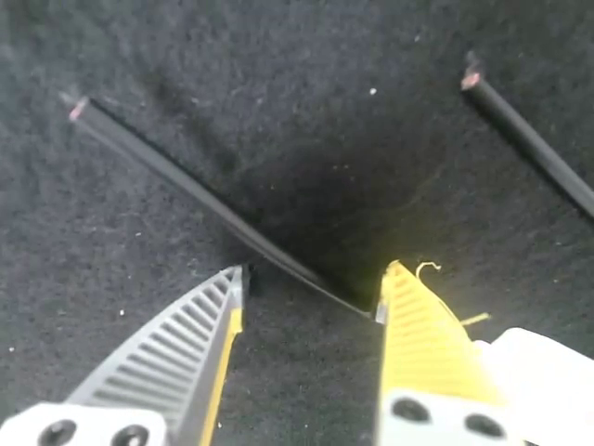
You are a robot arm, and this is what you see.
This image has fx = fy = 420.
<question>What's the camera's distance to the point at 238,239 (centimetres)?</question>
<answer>11.6 cm</answer>
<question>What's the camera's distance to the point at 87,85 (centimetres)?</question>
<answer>9.3 cm</answer>
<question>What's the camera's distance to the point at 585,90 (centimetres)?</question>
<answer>9.4 cm</answer>
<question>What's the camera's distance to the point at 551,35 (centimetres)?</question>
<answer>8.9 cm</answer>
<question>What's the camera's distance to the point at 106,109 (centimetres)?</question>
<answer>9.6 cm</answer>
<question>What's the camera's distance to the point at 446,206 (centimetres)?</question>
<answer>11.1 cm</answer>
